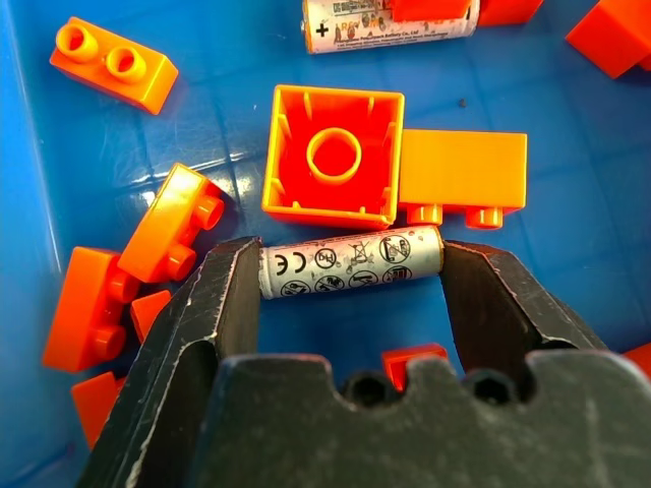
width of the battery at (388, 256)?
about 0.5 inches

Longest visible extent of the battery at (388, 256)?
about 1.9 inches

